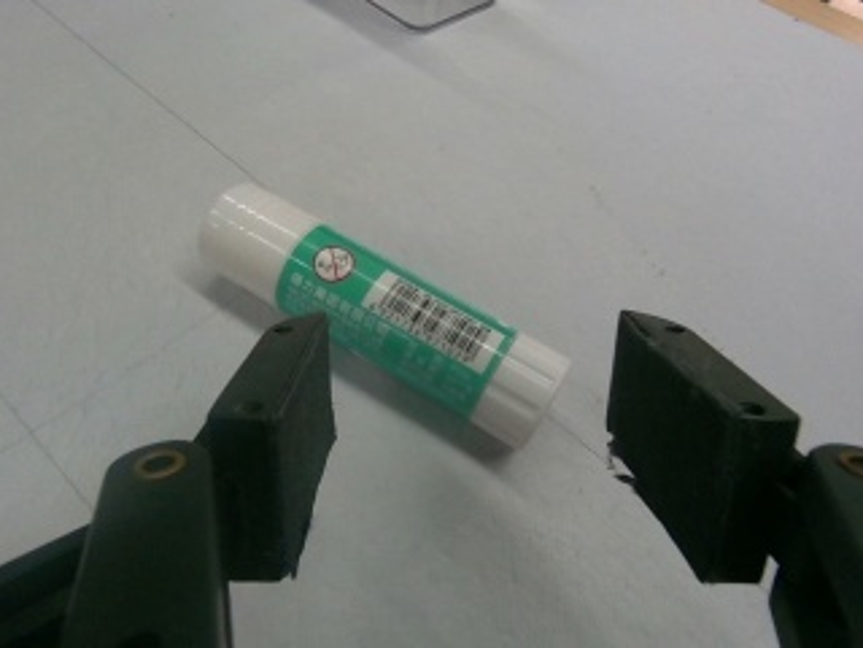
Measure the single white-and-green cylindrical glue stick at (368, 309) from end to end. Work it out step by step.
Physical span ≈ 9.7 cm
Edges: (205, 218), (546, 409)
Span in the image = sqrt((546 - 205)^2 + (409 - 218)^2) = 391 px
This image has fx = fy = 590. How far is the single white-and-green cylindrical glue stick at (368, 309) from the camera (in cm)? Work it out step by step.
Depth = focal length * physical span / span in the image = 590 * 9.7 / 391 = 14.6 cm
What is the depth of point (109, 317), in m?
0.154
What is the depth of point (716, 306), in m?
0.186
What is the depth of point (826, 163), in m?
0.239
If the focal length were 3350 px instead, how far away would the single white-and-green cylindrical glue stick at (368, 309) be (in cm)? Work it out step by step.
Depth = focal length * physical span / span in the image = 3350 * 9.7 / 391 = 83.1 cm
